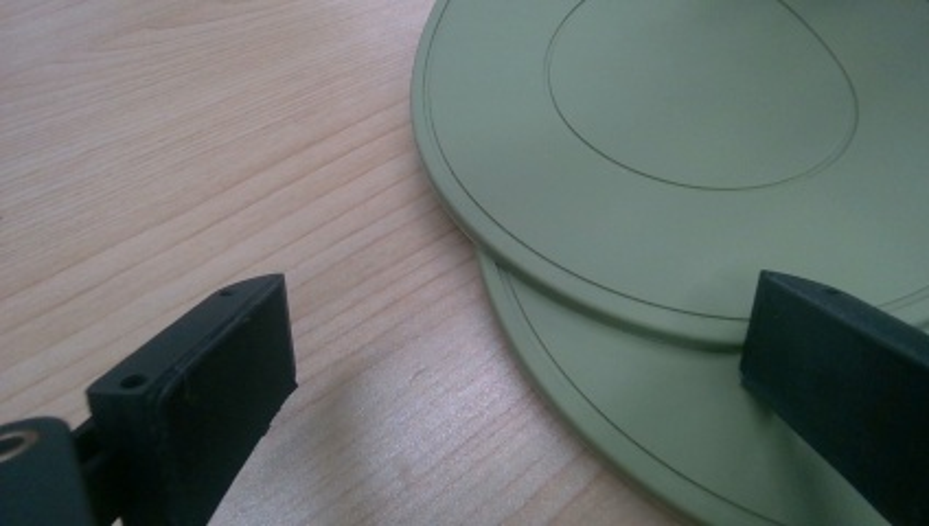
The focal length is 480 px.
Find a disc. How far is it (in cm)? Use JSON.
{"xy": [649, 397], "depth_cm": 9.2}
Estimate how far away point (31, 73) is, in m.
0.179
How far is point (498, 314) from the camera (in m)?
0.110
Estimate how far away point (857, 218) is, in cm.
10.4
